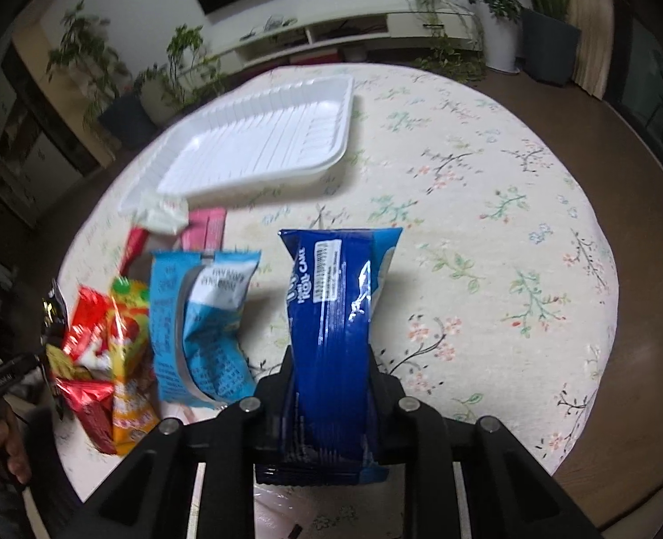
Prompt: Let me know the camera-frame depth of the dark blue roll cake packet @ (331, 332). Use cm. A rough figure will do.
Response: 9 centimetres.

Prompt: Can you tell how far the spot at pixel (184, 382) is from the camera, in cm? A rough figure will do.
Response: It's about 12 centimetres away.

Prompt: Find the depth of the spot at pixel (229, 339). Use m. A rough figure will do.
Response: Somewhere near 0.15 metres.

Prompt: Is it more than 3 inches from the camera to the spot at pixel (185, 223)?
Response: Yes

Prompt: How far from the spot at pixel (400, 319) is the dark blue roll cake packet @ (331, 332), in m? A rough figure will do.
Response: Approximately 0.07 metres.

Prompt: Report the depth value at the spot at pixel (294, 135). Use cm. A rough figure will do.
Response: Depth: 28 centimetres.

